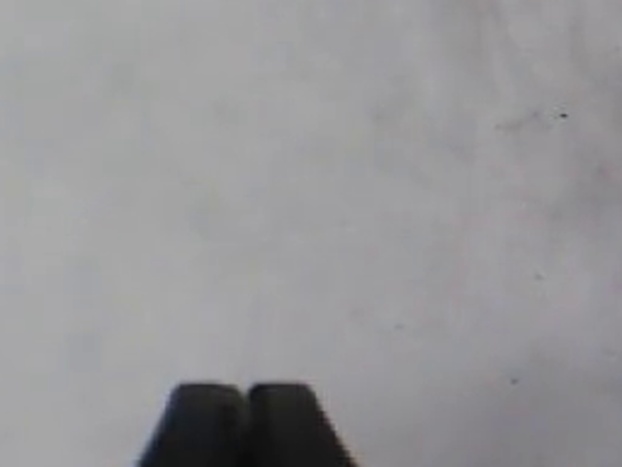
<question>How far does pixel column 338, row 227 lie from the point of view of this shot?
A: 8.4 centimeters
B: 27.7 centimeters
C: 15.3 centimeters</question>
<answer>B</answer>
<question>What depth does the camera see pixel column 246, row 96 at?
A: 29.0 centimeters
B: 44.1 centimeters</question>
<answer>A</answer>
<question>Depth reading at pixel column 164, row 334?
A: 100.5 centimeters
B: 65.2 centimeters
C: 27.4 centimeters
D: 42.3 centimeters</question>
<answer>C</answer>
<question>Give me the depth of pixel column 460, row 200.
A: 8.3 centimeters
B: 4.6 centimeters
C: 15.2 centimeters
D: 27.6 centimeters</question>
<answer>D</answer>
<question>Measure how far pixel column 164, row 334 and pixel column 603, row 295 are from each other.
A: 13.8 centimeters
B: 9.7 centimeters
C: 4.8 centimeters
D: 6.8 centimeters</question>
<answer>B</answer>
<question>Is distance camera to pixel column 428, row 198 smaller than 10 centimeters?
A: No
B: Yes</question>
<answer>A</answer>
